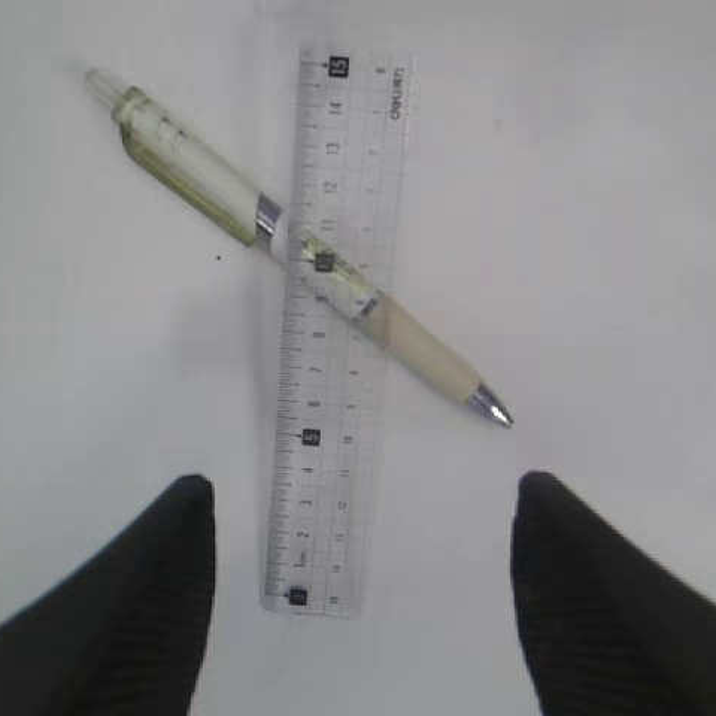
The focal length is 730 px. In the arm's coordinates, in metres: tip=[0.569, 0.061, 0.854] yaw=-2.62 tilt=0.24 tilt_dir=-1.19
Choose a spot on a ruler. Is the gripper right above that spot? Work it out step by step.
Ruler: at (354, 93)
Spot straight below the gripper: (347, 402)
Offset right in the image ≈ 0.001 m
Offset up in the image ≈ 0.087 m
Image right, in the arm's axes = (cos(yaw), sin(yaw)) = (cos(-2.62), sin(-2.62)) = (-0.867, -0.498)
Image up, in the arm's axes = (-sin(yaw), cos(yaw)) = (0.498, -0.867)
Move = offset right × image right + offset up × image up = 0.001 × (-0.867, -0.498) + 0.087 × (0.498, -0.867) = (0.042, -0.076) m
Target = tip + move = (0.569, 0.061) + (0.042, -0.076) = (0.611, -0.015) m
Length of the move = √(0.042² + (-0.076)²) = 0.087 m
Lined up (within 0.02 m)? 0.087 ≥ 0.02, so no
